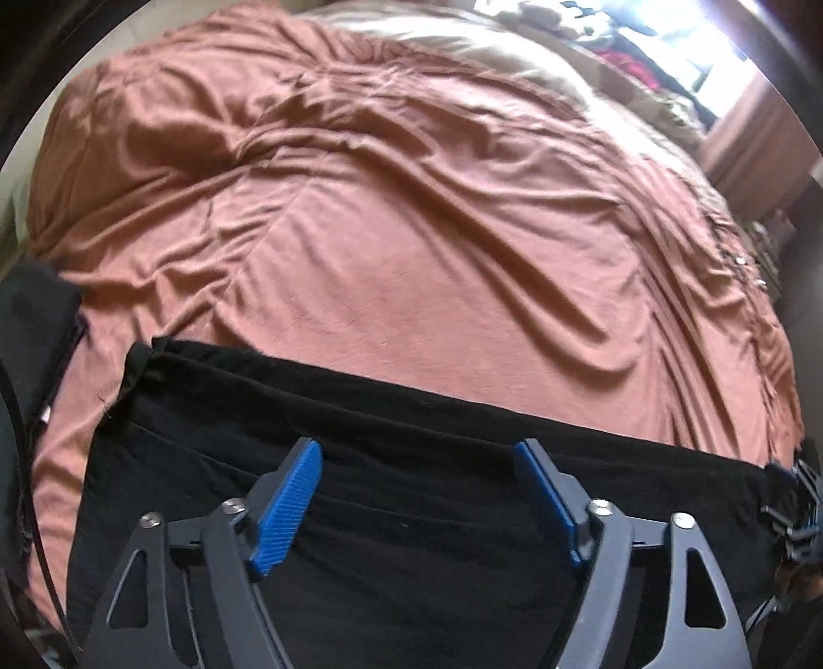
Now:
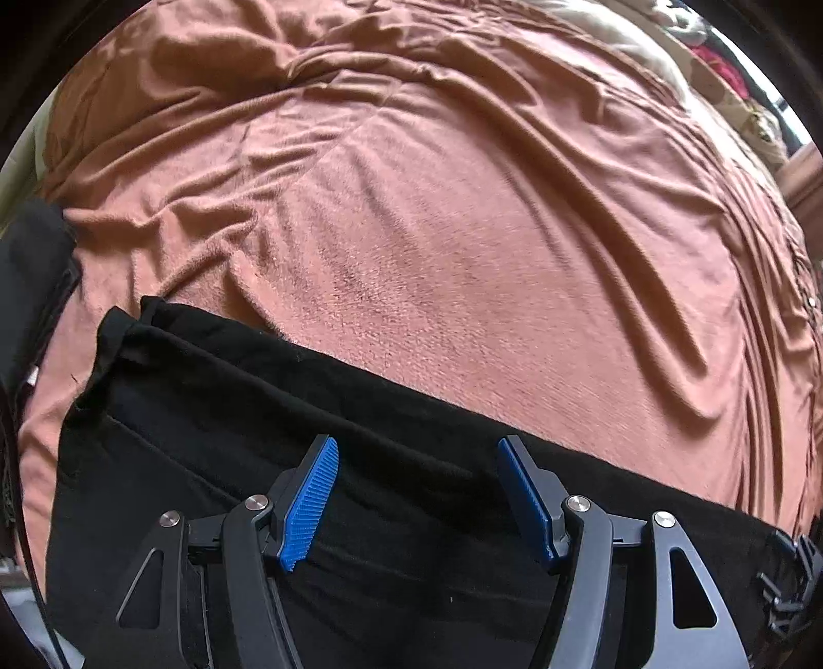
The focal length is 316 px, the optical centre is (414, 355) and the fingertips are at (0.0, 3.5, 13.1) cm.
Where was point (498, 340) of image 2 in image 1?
[409, 338]
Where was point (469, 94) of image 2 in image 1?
[377, 158]
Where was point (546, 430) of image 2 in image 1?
[455, 394]
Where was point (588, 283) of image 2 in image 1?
[478, 288]
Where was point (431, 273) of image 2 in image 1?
[357, 300]
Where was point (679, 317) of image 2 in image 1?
[567, 299]
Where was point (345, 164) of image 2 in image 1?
[289, 230]
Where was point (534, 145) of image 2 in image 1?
[428, 192]
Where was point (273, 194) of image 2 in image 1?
[240, 257]
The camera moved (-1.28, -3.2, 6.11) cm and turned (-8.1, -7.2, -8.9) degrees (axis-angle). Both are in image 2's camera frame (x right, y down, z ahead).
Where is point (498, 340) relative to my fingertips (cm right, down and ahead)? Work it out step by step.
In image 1: (409, 338)
Lens distortion: small
With the camera's turn undone = (409, 338) rotated by (8.1, 7.2, 8.9) degrees = (455, 295)
Disparity in y = 295 − 340 = -45 px
Pixels from centre = 295 − 355 = -60 px
Depth = (focal length × move down − pixels from centre × move ahead) / disparity = (316 × (-3.2) − (-60) × 6.11) / (-45) = (-1011.2 − (-366.6)) / (-45) = -644.6 / (-45) = 14.3 cm
Right of the camera = (x − centre x) × depth / focal length = (498 − 414) × 14.3 / 316 = 3.8 cm
Down from the camera = (y − centre y) × depth / focal length = (340 − 355) × 14.3 / 316 = -0.7 cm
From the fingertips = (right, down, depth) − fingertips = (3.8, -0.7, 14.3) − (0.0, 3.5, 13.1) = (3.8, -4.2, 1.2) cm
Between the fingers? no
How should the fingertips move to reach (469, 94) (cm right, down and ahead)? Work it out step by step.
In image 1: (377, 158)
Lens distortion: too large to triangulate
Estimated depth ≈ 18.9 cm
Right of the camera ≈ 4.5 cm
Down from the camera ≈ -21.2 cm
From the fingertips = (right, down, depth) − fingertips = (4.5, -21.2, 18.9) − (0.0, 3.5, 13.1) = (4.5, -24.7, 5.8) cm
Between the fingers? no
